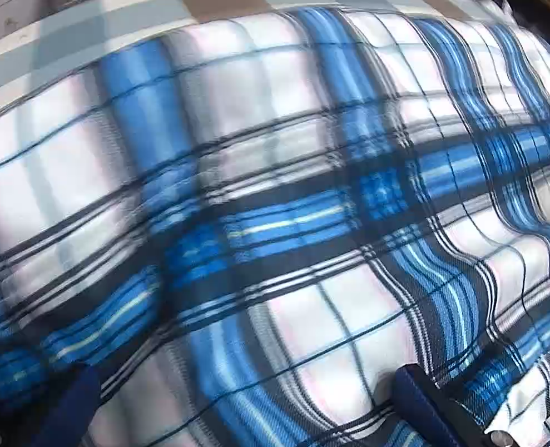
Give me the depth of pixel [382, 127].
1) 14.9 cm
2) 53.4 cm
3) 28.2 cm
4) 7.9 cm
1
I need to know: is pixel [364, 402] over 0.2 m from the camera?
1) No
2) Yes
1
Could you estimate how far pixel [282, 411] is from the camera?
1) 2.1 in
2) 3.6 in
2
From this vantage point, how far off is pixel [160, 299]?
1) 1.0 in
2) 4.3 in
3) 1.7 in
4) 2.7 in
2
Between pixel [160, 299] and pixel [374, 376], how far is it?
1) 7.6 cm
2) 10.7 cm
1
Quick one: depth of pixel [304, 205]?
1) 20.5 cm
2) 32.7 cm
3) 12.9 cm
3
